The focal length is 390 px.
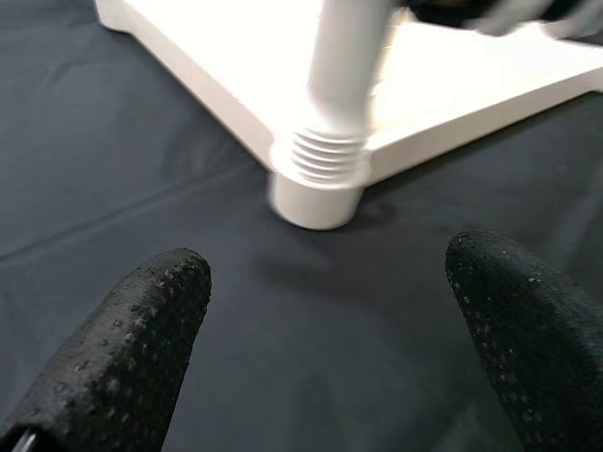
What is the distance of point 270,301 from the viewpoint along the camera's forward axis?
187 millimetres

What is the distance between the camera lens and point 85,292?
0.177 m

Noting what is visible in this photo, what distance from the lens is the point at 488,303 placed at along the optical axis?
0.083m

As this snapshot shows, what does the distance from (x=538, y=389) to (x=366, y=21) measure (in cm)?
14.2

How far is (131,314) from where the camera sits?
0.220 ft

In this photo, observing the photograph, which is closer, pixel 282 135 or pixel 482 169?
pixel 282 135

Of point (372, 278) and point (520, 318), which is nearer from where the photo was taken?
point (520, 318)

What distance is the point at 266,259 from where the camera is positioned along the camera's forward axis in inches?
8.04

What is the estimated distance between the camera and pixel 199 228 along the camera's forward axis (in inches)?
8.34

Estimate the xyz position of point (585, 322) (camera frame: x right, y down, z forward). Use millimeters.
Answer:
(45, 15, 62)

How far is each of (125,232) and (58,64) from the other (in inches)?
8.00

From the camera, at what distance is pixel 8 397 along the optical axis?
143mm

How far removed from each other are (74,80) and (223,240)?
20.4 cm

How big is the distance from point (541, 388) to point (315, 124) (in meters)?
0.149

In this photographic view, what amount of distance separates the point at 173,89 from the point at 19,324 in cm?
20.8

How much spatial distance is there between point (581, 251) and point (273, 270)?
7.55 inches

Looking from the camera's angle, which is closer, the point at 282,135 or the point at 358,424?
the point at 358,424

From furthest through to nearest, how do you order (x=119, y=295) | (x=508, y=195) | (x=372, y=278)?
(x=508, y=195) → (x=372, y=278) → (x=119, y=295)

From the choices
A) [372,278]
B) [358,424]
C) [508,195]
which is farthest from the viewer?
[508,195]

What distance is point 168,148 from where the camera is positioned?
25.5cm

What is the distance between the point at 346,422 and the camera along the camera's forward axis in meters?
0.155

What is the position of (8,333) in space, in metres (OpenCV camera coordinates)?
(-0.120, 0.044, 0.159)

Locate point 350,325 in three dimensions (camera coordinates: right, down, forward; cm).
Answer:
(2.3, 4.6, 18.2)
